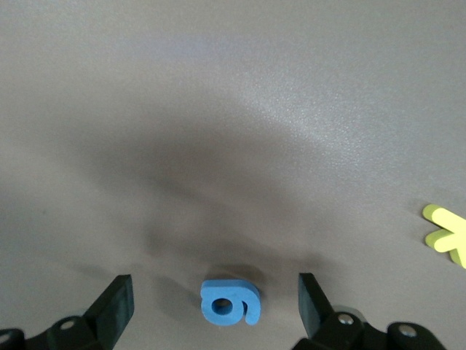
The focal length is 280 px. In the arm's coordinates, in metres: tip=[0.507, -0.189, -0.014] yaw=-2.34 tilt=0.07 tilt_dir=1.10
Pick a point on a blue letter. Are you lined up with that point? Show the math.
Blue letter: pixel (229, 303)
Spot straight below the gripper: (216, 278)
Offset right in the image ~ 0.008 m
Offset up in the image ~ -0.013 m
Image right, in the arm's axes = (cos(yaw), sin(yaw)) = (cos(-2.34), sin(-2.34)) = (-0.696, -0.718)
Image up, in the arm's axes = (-sin(yaw), cos(yaw)) = (0.718, -0.696)
Move = offset right * image right + offset up * image up = 0.008 * (-0.696, -0.718) + (-0.013) * (0.718, -0.696) = (-0.015, 0.003) m
Target = tip + move = (0.507, -0.189) + (-0.015, 0.003) = (0.492, -0.186) m
Distance to move = sqrt((-0.015)**2 + 0.003**2) = 0.015 m
Lined up (within 0.02 m)? 0.015 < 0.02, so yes
